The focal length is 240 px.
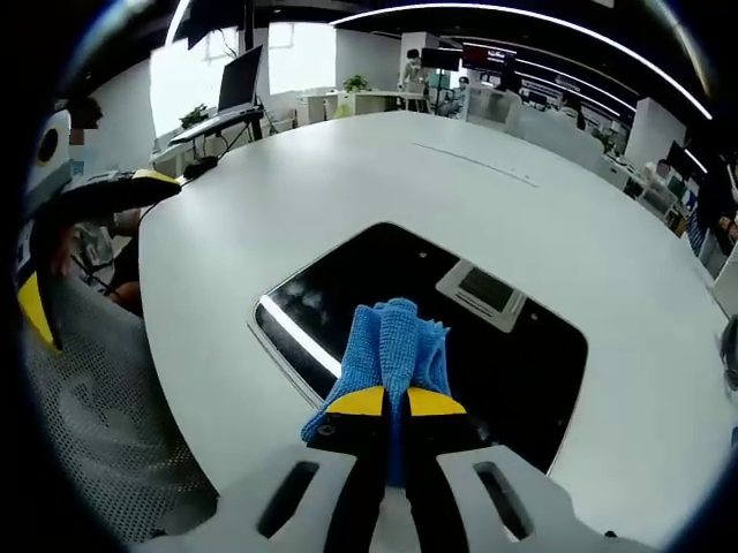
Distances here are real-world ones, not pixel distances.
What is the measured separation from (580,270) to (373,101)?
4.230 meters

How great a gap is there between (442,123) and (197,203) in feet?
2.774

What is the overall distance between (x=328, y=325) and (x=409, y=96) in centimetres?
425.5

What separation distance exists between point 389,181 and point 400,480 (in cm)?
33.8

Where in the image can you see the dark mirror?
[507,369]

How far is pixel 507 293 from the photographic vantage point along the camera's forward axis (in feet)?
0.591

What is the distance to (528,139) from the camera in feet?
2.548

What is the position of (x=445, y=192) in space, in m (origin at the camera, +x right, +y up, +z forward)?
(0.084, 0.119, 0.309)

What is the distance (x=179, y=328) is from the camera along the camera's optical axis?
14.8 centimetres

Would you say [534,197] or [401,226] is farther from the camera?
[534,197]

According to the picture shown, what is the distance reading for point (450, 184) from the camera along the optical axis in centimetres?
33.1

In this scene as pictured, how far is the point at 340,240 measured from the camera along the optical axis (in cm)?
22.8

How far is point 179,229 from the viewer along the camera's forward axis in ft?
0.831

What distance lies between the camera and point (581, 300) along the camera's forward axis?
181 millimetres

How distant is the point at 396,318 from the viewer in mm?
123

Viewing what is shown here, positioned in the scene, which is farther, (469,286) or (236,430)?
(469,286)

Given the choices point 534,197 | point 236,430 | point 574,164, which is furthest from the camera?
point 574,164

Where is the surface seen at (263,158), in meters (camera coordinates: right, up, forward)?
(-0.266, 0.271, 0.442)
